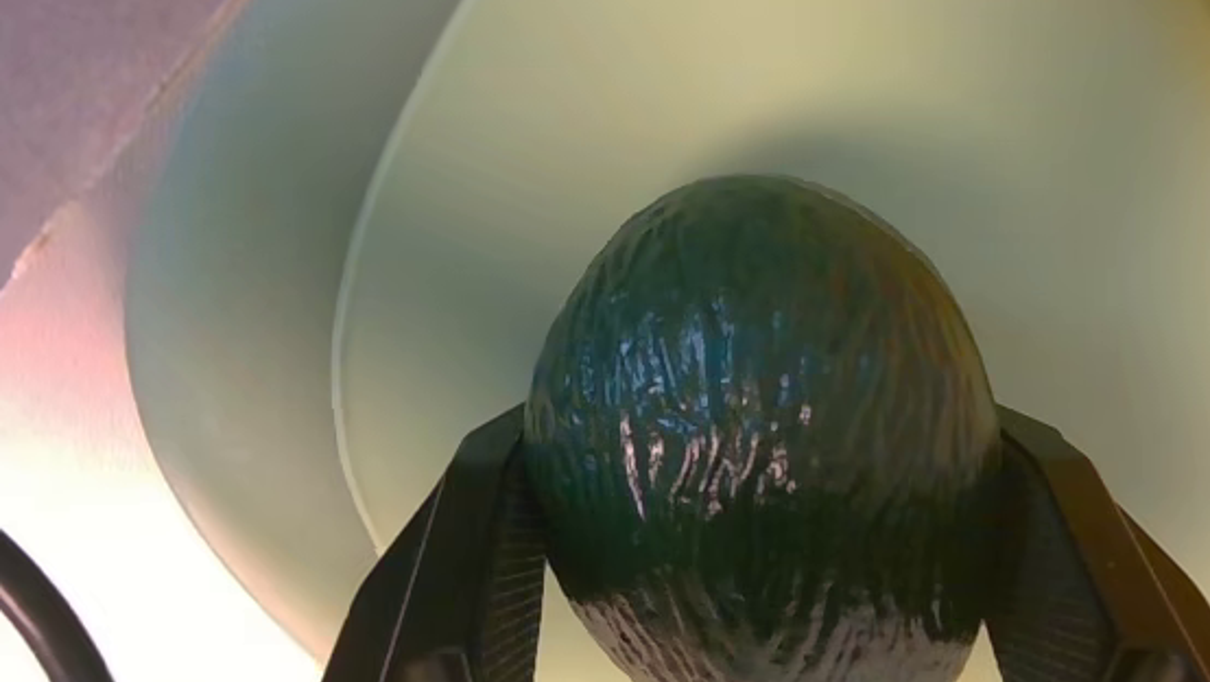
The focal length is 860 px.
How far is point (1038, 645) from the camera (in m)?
0.098
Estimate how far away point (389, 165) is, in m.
0.132
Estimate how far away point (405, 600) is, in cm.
8.7
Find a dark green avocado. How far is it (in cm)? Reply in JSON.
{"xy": [765, 433], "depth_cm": 9.1}
